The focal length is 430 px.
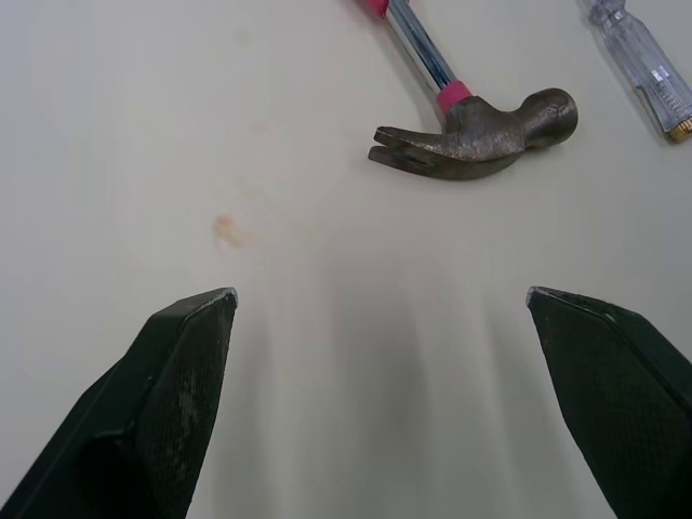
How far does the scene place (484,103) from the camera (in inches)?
5.94

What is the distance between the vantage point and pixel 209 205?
14.5 centimetres

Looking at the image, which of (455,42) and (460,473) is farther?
(455,42)

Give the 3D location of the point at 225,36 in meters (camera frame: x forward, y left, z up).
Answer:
(0.164, 0.048, 0.087)

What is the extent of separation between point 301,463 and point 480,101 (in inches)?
5.30

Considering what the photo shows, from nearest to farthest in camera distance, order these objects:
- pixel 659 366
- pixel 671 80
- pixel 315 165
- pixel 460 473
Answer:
1. pixel 659 366
2. pixel 460 473
3. pixel 315 165
4. pixel 671 80

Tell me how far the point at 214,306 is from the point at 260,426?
0.187 ft

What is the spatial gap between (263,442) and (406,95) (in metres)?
0.13

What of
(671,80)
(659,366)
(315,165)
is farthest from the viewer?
(671,80)

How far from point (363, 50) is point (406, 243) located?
0.08 m

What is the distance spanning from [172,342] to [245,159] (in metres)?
0.10

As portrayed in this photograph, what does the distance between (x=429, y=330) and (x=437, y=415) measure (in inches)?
1.04

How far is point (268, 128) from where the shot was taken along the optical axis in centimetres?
15.5

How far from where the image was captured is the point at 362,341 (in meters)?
0.14

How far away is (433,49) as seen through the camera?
0.531ft

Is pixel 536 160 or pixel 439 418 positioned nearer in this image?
pixel 439 418

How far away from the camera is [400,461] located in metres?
0.13

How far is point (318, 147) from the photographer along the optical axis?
0.15 m

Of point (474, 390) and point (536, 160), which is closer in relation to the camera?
point (474, 390)

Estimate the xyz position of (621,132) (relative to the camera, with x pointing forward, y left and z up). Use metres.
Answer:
(0.170, -0.111, 0.052)

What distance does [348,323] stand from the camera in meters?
0.14

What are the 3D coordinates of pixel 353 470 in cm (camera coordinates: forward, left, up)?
(12.6, -0.2, -6.3)

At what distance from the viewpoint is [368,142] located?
157 mm
